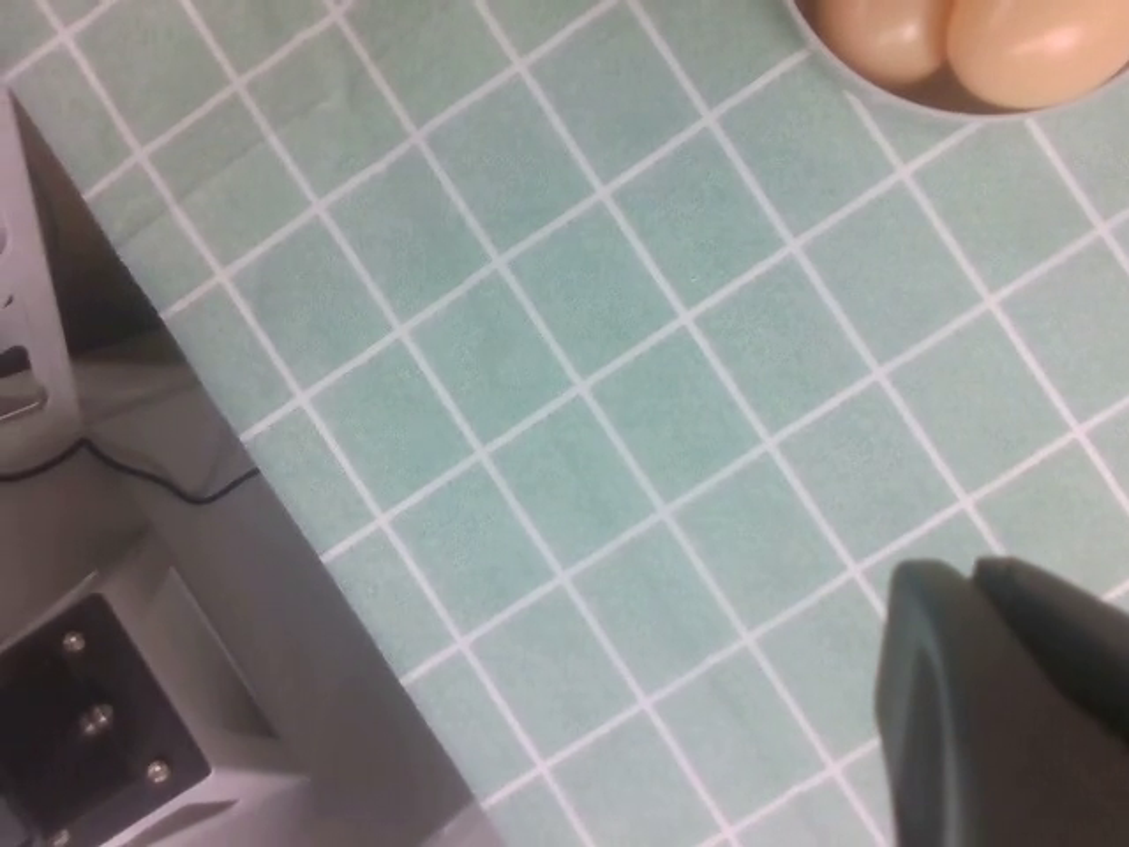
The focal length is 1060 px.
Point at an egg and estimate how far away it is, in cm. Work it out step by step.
Location: (891, 39)
Opposite edges: (826, 44), (944, 44)
Size in pixels = 944 - 826 = 118 px
Actual size ≈ 3.1 cm
Depth = focal length × actual size / size in pixels = 1060 × 3.1 / 118 = 27.8 cm
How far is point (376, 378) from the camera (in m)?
0.347
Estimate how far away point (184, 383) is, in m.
0.399
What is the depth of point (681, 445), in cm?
33.8
